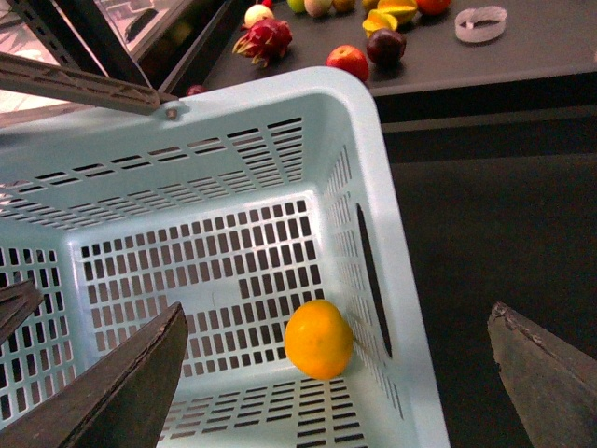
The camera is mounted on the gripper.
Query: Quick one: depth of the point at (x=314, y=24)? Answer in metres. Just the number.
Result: 1.058
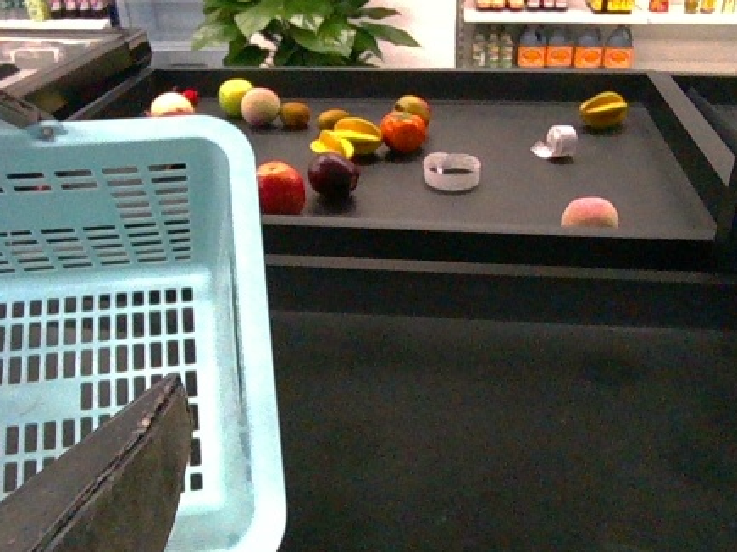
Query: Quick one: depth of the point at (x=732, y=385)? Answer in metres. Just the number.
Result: 0.709
